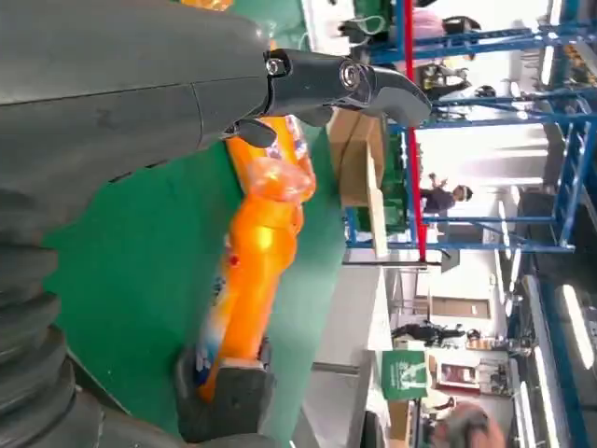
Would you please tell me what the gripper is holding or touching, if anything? The gripper appears to be touching the lower end of an orange bottle.
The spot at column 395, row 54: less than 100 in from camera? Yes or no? yes
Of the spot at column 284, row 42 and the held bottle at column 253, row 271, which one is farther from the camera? the spot at column 284, row 42
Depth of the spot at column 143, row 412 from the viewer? That's 16.5 in.
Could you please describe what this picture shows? A dark robotic hand is at a green work surface with orange bottles on it, in a bright room with blue metal shelving, cardboard boxes and people in the background.
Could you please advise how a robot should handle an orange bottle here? Grip its body gently but firmly, without squeezing.
